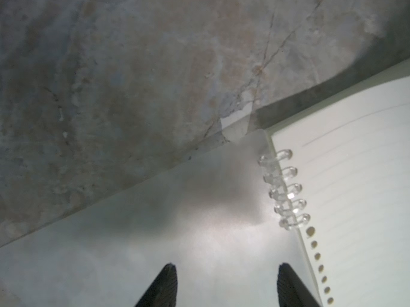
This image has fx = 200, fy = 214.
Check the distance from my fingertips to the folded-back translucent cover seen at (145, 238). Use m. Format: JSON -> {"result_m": 0.054}
